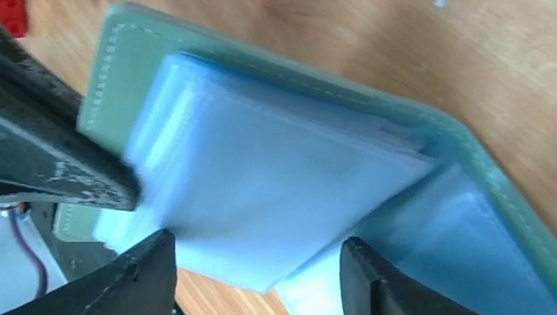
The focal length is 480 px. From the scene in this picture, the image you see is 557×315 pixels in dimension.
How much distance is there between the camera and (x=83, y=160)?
4.68 inches

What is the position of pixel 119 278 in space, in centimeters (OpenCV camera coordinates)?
(-3.4, 2.6, 10.0)

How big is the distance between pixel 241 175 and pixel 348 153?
2.8 centimetres

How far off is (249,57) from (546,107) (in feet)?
0.219

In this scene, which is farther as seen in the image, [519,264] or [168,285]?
[168,285]

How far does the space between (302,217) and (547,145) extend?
6.2 cm

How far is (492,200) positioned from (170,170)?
80 mm

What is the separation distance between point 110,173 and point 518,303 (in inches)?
4.23

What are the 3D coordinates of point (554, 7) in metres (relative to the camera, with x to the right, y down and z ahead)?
(0.058, -0.031, 0.101)

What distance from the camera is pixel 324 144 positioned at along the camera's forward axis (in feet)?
0.361

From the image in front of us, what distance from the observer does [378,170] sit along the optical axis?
0.378 ft

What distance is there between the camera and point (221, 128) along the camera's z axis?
0.360 ft

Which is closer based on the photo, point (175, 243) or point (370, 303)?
point (370, 303)

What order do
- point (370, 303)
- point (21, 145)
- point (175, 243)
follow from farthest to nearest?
point (175, 243), point (21, 145), point (370, 303)

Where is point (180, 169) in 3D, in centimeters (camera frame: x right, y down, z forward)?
(-2.5, 0.3, 12.0)

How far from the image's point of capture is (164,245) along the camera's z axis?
13.2cm

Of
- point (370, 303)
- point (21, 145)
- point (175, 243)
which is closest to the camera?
point (370, 303)

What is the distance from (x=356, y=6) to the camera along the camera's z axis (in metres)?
0.135

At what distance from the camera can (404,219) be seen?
0.422 ft

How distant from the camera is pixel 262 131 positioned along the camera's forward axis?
11.0cm

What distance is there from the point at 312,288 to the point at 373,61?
0.264 ft

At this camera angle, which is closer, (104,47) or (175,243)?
(104,47)

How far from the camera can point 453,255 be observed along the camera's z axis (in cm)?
12.3
